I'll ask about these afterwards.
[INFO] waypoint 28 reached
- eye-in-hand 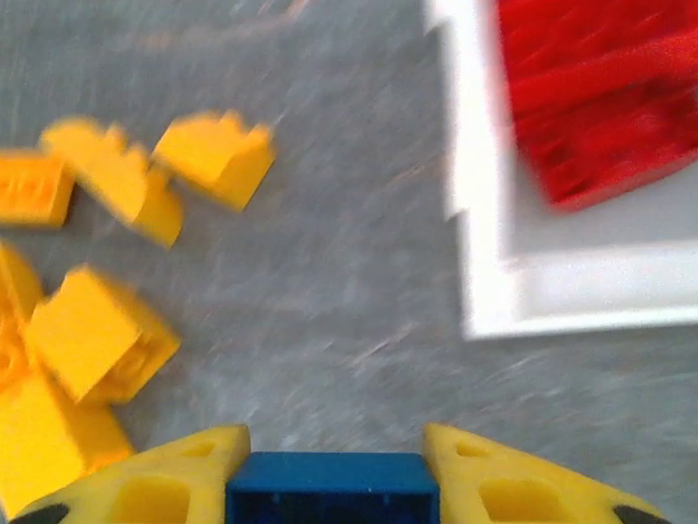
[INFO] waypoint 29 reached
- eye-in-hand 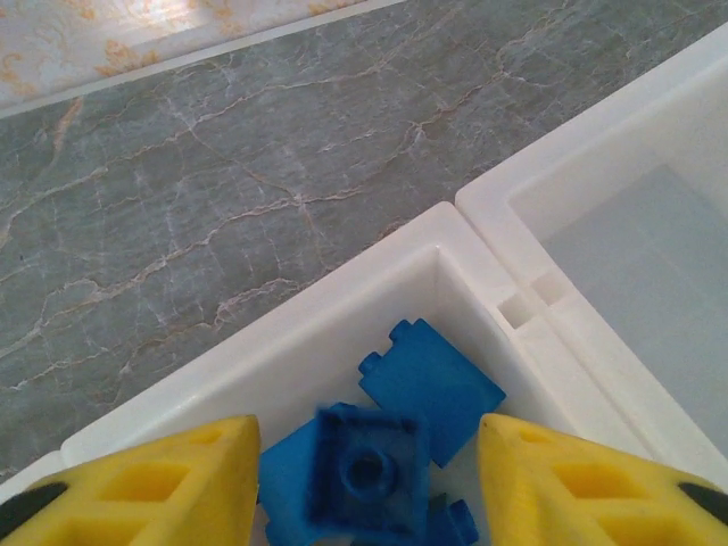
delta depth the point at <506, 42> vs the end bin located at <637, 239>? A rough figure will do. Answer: 46 mm.
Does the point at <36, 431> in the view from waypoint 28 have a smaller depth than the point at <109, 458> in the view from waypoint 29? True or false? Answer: False.
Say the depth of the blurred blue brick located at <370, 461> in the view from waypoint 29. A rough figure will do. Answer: 121 mm.
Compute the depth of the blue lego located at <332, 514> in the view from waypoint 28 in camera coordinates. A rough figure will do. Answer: 74 mm.
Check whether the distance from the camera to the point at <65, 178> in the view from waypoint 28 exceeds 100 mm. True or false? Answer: True.
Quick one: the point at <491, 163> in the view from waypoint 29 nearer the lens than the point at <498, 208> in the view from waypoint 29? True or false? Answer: False.
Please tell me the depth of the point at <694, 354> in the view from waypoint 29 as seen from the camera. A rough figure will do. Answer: 169 mm.
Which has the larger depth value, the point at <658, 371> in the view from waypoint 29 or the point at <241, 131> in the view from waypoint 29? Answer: The point at <241, 131> in the view from waypoint 29.
